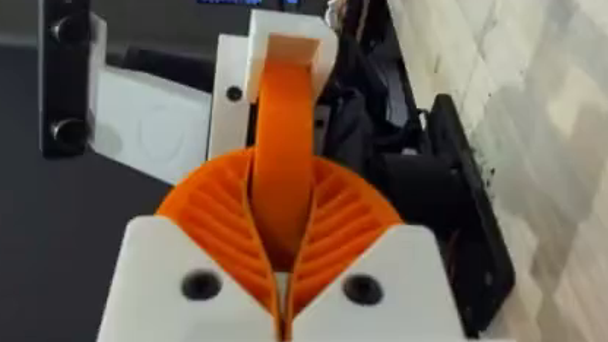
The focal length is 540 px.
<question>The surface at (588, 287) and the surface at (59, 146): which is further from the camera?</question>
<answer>The surface at (59, 146)</answer>
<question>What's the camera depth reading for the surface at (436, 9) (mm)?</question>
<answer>Approximately 544 mm</answer>
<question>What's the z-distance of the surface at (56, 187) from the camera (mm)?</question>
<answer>Approximately 2350 mm</answer>
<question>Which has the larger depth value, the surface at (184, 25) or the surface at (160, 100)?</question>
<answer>The surface at (184, 25)</answer>
